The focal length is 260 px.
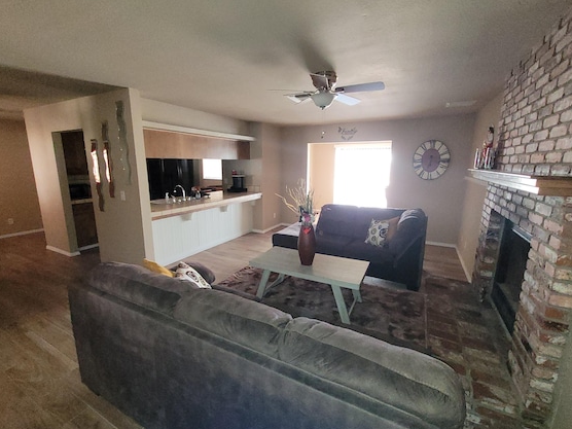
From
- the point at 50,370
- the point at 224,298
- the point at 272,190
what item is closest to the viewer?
the point at 224,298

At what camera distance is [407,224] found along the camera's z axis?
3.18m

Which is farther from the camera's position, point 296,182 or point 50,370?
point 296,182

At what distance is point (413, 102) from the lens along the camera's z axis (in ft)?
11.7

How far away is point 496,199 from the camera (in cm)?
256

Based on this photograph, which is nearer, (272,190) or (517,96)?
(517,96)

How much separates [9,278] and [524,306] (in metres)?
5.50

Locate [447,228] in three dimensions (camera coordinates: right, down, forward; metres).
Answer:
(3.06, 0.27, 4.92)

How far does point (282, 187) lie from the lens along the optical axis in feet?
20.7

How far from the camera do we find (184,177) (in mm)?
4655

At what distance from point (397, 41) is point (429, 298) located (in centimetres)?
260

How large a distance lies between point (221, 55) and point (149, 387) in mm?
2273

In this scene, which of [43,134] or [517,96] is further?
[43,134]

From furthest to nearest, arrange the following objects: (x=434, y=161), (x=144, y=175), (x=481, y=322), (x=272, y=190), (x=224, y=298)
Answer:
1. (x=272, y=190)
2. (x=434, y=161)
3. (x=144, y=175)
4. (x=481, y=322)
5. (x=224, y=298)

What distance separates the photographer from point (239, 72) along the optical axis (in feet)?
7.74

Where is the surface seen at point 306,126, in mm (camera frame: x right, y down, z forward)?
(454, -2039, 5862)

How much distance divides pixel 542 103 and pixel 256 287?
3062 mm

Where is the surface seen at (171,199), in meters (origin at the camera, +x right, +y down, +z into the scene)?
(-1.95, -0.27, 4.29)

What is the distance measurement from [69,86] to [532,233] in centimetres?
446

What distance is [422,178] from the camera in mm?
5007

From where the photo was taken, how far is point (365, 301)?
2.90 metres

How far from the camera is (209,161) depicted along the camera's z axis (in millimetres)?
5565

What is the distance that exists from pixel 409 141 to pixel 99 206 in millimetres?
5423
